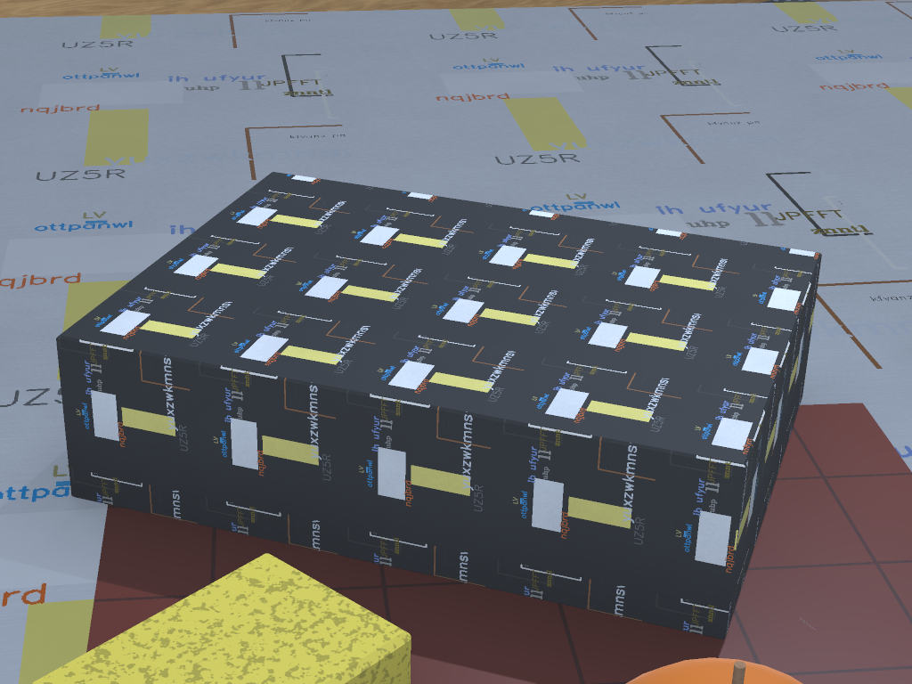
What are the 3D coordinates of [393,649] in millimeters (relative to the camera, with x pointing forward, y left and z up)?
(421, 17, -81)

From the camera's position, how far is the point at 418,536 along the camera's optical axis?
1.654 feet

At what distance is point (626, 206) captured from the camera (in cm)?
80.1

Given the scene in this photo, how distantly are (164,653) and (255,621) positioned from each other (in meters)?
0.026

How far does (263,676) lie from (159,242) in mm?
375

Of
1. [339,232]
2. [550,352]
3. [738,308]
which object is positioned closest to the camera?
[550,352]

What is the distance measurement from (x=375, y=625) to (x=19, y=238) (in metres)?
0.389

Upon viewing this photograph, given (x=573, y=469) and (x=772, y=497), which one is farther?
(x=772, y=497)

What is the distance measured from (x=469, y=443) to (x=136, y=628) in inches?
4.57

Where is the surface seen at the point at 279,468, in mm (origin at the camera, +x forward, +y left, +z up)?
(511, 57, -41)

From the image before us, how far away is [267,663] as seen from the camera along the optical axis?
411 millimetres

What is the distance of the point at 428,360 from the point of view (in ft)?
1.671

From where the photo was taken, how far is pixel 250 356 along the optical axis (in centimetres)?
50.9

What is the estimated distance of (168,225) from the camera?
76.5 centimetres

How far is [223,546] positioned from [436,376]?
0.093 m

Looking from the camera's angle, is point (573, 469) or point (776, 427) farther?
point (776, 427)

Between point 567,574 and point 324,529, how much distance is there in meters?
0.081

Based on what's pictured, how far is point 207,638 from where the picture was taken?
42.0cm

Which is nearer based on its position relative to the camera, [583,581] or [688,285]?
[583,581]

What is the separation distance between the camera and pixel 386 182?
2.702 feet

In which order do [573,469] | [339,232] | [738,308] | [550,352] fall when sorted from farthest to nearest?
[339,232] > [738,308] > [550,352] > [573,469]

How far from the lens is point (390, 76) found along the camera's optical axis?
3.240 feet

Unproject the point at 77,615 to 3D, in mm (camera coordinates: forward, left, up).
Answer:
(487, 115, -84)
